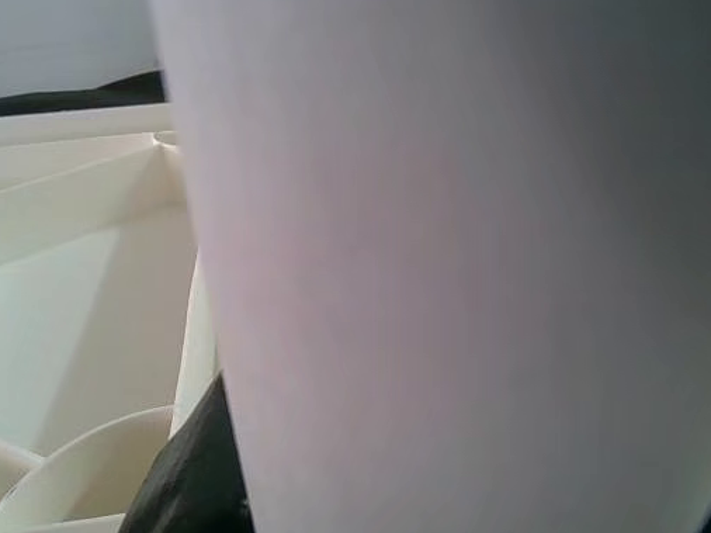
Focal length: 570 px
depth at the point at (482, 201):
0.045 m
Distance (the point at (482, 201), the point at (470, 97)):
0.008 m
the point at (426, 317) observed depth:
0.048 m
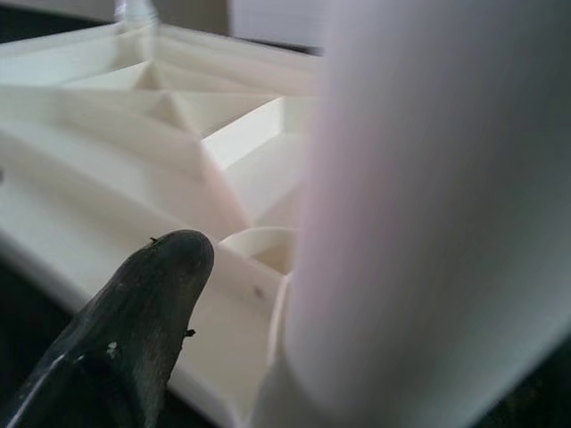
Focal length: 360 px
depth at the point at (149, 269):
0.073 m
Distance (the point at (149, 269), the point at (119, 325)):
0.014 m
the point at (401, 61) observed depth:
0.061 m
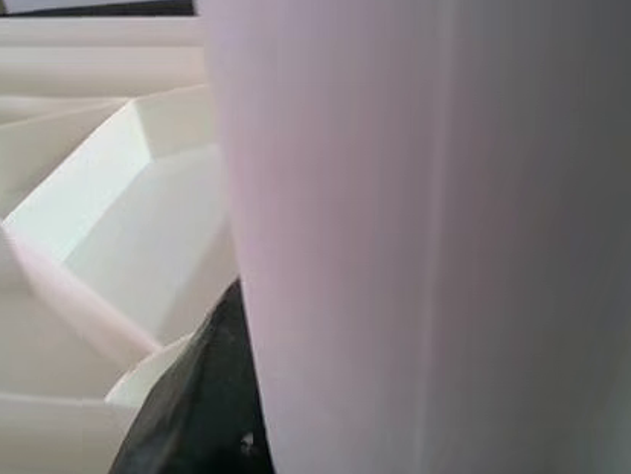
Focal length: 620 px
depth at the point at (380, 83):
0.043 m
Distance (the point at (436, 278), the point at (380, 83)):
0.016 m
the point at (610, 345) observed depth:
0.051 m
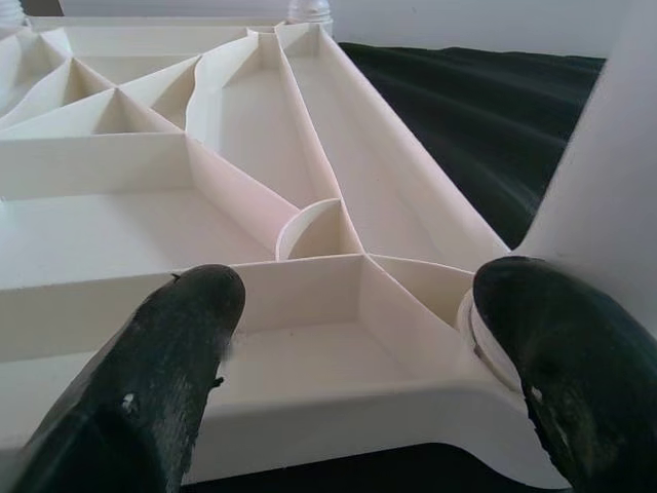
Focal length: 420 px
depth at the point at (314, 323):
0.134 m
Distance (the point at (496, 320), the point at (614, 346)):
0.025 m
the point at (605, 209) observed depth:
0.078 m
